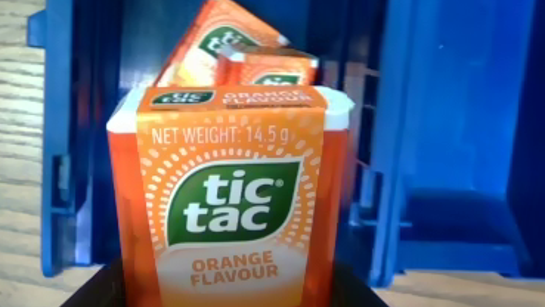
nearer the camera? the orange mint box at (232,213) or the blue tray at (76,67)
Tell me briefly. The orange mint box is in front.
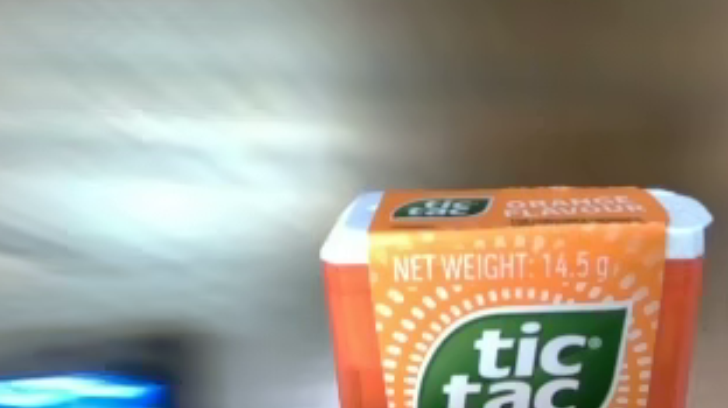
nearer the camera? the spot at pixel (141,115) or the orange candy box at (519,395)
Tell me briefly. The orange candy box at (519,395) is in front.
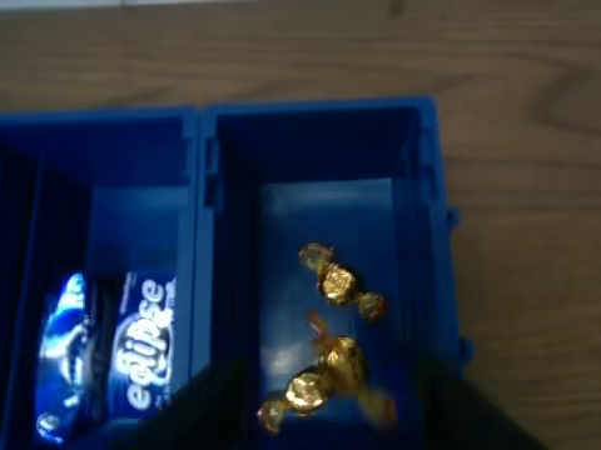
nearer the camera? the gold candies at (337,286) or the spot at pixel (213,241)
Tell me briefly. The spot at pixel (213,241) is in front.
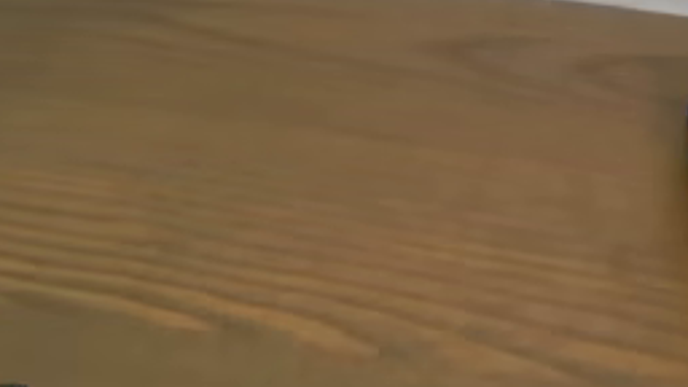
nearer the camera? the spot at pixel (329,299) or the spot at pixel (135,90)
Tell me briefly. The spot at pixel (329,299) is in front.
